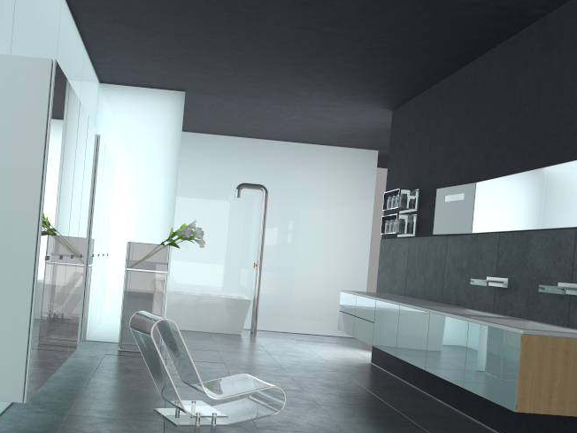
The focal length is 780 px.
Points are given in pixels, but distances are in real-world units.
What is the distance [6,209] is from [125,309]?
580 centimetres

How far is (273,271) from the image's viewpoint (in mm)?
15521

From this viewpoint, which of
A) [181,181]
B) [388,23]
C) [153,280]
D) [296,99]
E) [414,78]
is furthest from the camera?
[181,181]

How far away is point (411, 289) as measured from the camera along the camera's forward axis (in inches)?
402

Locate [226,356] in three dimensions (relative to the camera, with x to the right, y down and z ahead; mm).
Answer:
(-866, 1973, 10962)

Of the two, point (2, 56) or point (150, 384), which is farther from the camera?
point (150, 384)

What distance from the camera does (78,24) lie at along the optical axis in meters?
8.51

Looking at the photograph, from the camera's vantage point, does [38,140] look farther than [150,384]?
No

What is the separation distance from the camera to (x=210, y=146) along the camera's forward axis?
1544 cm

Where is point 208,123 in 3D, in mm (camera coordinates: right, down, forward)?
(-1462, -1689, 14311)

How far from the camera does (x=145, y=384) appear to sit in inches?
316

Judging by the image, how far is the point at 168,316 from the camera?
1401 centimetres

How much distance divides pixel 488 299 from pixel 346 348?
6058 mm

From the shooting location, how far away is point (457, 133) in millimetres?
9209

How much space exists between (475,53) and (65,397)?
5.51 m

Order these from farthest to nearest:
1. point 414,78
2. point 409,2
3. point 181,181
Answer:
1. point 181,181
2. point 414,78
3. point 409,2

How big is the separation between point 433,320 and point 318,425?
4.58 feet

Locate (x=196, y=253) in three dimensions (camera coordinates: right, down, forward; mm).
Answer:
(-1799, 730, 15307)

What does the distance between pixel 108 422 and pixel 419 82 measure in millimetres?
6050

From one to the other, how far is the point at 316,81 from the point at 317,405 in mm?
4520

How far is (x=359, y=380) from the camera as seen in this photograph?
987 centimetres

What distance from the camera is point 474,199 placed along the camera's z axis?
840 centimetres

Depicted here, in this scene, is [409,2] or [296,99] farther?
[296,99]
